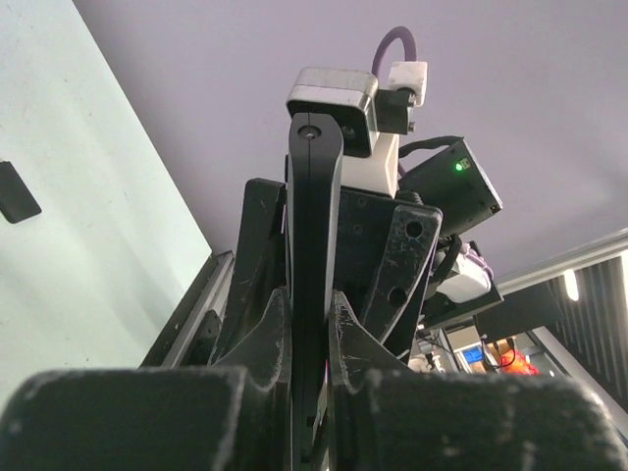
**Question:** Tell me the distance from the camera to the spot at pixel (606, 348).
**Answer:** That's 131.2 inches.

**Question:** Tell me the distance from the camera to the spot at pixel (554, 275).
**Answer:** That's 32.4 inches.

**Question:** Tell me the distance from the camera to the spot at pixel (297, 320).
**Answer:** That's 4.2 inches.

